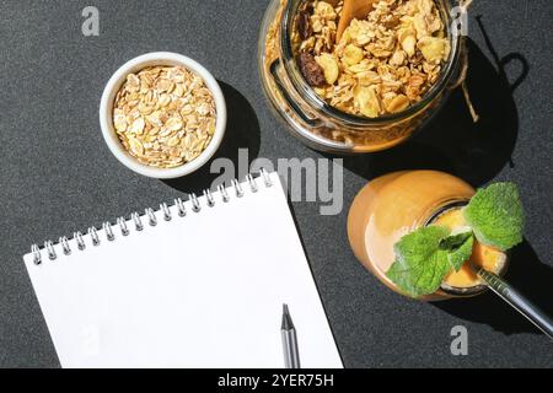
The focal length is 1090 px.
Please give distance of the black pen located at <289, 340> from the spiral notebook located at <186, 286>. 6.7cm
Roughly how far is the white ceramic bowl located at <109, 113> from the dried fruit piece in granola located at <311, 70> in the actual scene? 11.8cm
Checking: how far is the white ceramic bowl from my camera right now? 59.5cm
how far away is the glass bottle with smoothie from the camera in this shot 55.6cm
